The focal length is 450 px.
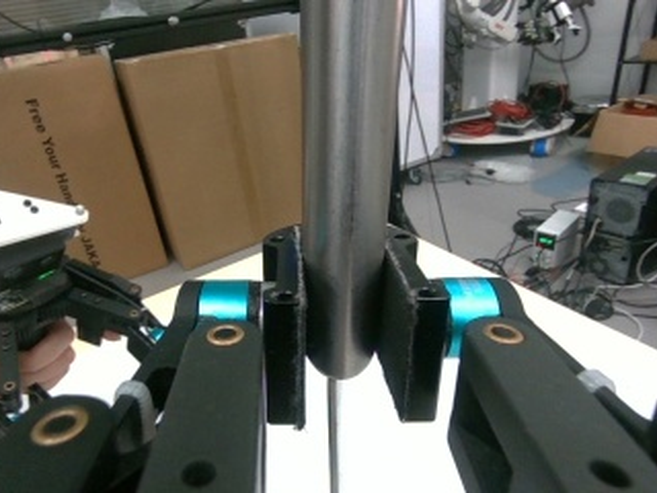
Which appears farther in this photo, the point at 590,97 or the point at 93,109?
the point at 590,97

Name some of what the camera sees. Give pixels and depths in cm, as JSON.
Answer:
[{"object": "handle", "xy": [352, 185], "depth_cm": 7.8}]

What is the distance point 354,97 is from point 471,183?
8.610ft

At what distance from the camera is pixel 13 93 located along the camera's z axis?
1.461 m

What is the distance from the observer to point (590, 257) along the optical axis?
1661 millimetres

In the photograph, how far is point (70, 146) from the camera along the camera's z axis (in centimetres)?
162.7

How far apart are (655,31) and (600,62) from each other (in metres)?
0.302

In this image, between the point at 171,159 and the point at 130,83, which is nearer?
the point at 130,83

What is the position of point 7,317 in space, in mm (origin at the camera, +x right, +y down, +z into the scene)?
(-195, 43, 254)

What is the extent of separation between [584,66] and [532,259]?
2.038 m

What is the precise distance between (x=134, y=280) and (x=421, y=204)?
149.1cm

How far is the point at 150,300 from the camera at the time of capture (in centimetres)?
63.9

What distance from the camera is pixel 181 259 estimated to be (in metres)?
1.941

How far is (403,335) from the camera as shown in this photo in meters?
0.079

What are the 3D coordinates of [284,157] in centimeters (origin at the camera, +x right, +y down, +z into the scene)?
(-20.9, -41.5, 206.7)

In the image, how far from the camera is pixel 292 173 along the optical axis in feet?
6.970

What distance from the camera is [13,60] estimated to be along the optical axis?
1.512 m

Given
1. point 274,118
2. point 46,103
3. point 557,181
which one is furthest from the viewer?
point 557,181
